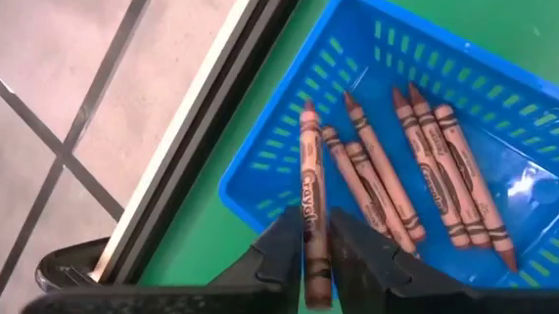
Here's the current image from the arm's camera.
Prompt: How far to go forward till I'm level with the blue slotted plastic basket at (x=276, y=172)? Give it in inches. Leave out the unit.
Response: 2.8

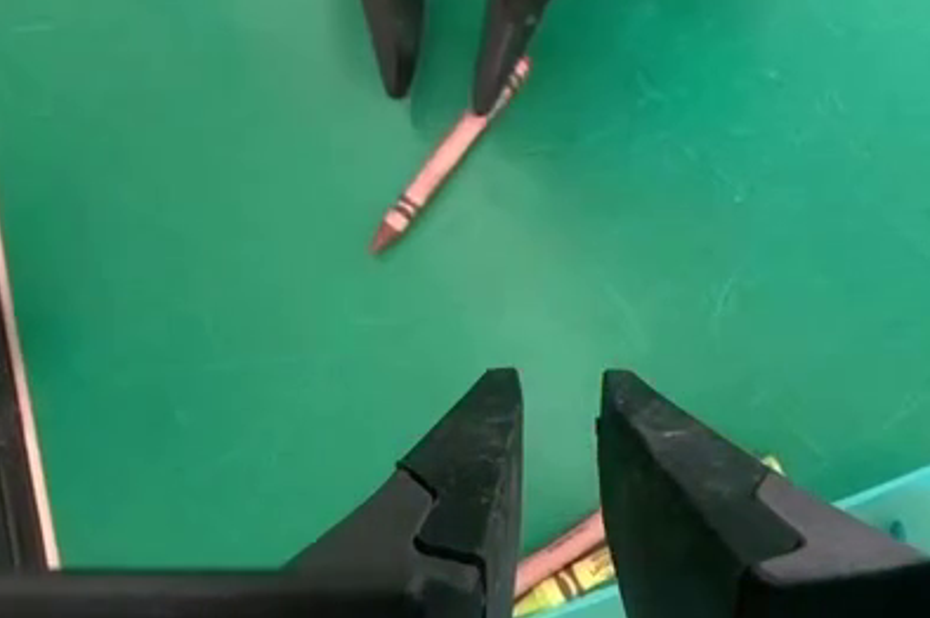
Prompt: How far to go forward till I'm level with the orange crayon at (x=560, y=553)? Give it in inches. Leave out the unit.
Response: 3.7

